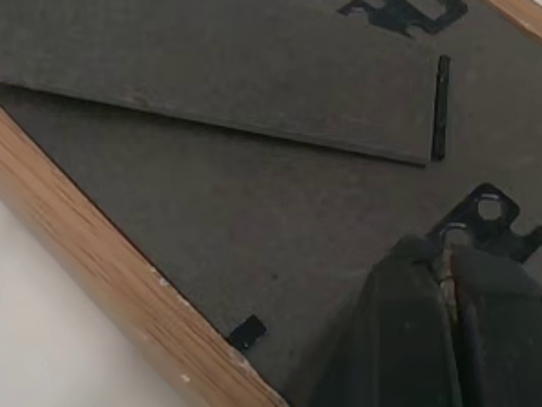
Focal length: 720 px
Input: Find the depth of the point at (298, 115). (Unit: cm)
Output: 13.7 cm
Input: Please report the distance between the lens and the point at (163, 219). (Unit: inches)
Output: 5.1 in
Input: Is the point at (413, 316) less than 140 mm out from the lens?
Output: yep
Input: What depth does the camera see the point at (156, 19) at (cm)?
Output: 14.7 cm
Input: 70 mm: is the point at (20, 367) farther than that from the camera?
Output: yep
